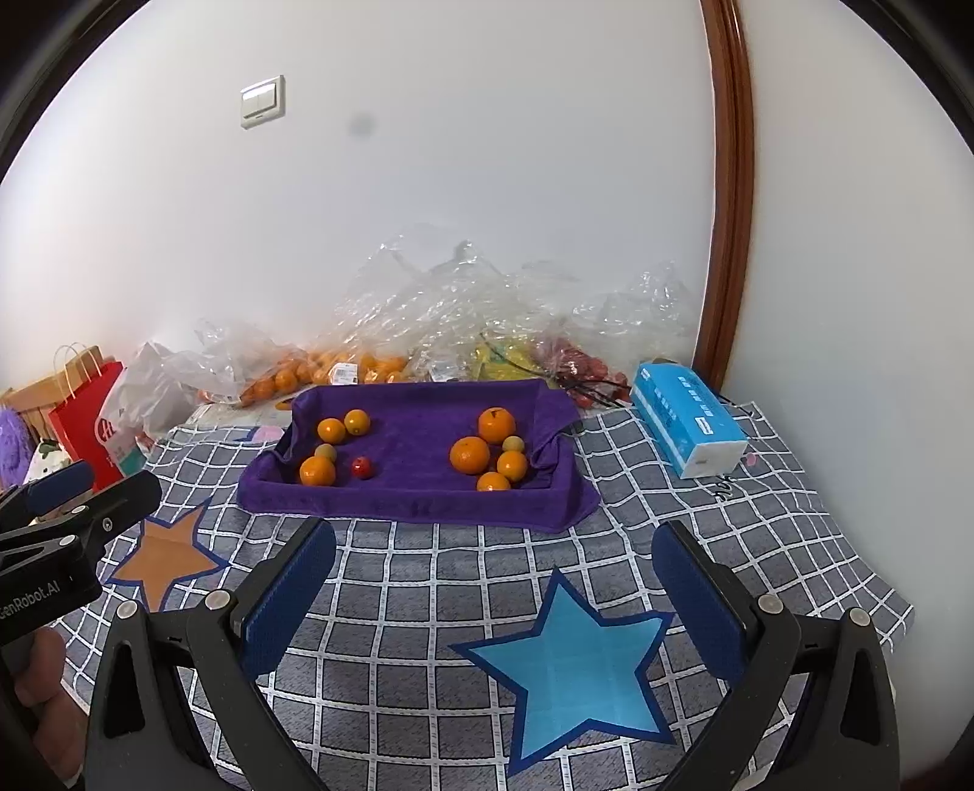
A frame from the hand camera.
**Suppose another picture is butted against this photo's right edge. Is the blue tissue pack nearer that shared border than the opposite edge?**
yes

**If the blue tissue pack and the larger orange at column 468, row 454 were swept rightward together in the camera's view, which of the larger orange at column 468, row 454 or the blue tissue pack would be at the back, liable to be bumped from behind?**
the larger orange

**With a single light equally far from each, which of the blue tissue pack or the larger orange at column 468, row 454 would shade a tinier patch of the surface behind it?**
the larger orange

**Answer false or true: the larger orange at column 468, row 454 would be the shorter one if set beside the blue tissue pack.**
true

